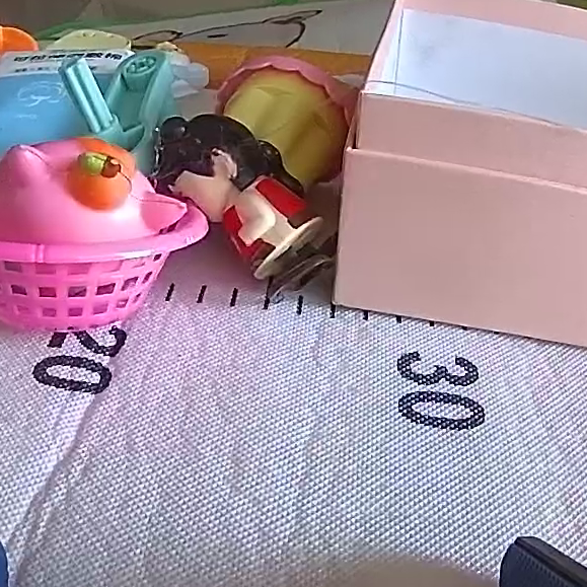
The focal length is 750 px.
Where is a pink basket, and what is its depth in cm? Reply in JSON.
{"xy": [47, 288], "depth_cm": 18.4}
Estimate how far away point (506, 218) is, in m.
0.192
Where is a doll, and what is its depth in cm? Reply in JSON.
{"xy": [216, 164], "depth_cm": 21.4}
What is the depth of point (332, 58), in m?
0.439
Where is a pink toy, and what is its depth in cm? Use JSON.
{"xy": [64, 242], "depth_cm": 17.4}
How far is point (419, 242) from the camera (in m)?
0.203
